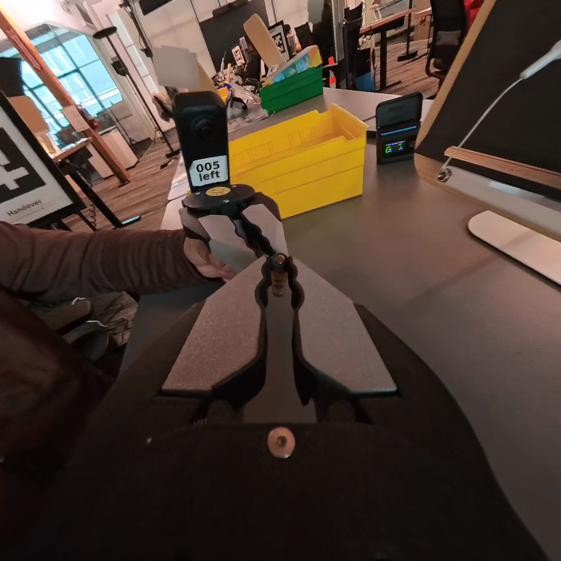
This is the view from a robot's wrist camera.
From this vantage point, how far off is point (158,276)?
35.2 cm.
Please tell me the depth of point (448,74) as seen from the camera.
22.7 cm.
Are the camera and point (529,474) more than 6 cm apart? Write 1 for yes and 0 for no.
1
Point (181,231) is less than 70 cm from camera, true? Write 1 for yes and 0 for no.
1
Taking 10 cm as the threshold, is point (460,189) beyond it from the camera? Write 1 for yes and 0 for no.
1
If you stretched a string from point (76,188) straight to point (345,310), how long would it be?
539.2 cm.
